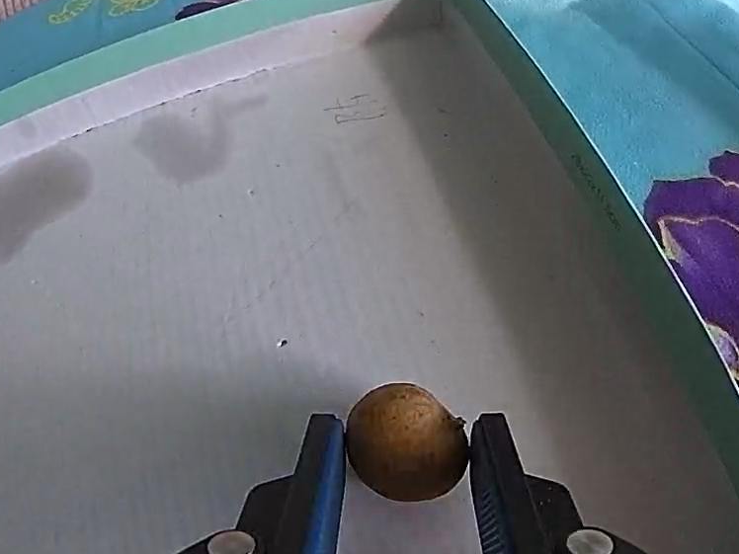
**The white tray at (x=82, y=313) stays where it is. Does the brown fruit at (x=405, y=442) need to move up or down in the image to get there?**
Up

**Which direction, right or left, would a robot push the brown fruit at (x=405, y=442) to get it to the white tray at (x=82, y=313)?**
Left

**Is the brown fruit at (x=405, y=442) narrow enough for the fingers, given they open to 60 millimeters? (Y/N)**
Y

